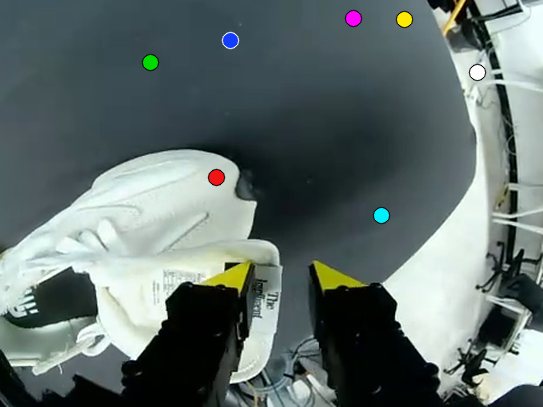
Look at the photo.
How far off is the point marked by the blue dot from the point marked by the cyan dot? 9.1 inches
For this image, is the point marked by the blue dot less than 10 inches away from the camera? Yes
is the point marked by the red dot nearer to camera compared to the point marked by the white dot Yes
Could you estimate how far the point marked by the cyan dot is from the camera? 10.0 inches
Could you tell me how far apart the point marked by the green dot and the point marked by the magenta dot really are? 8.3 inches
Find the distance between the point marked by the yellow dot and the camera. 8.8 inches
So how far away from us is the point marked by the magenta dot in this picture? 7.9 inches
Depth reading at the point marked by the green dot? 6.1 inches
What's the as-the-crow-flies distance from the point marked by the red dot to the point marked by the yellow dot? 12.3 inches
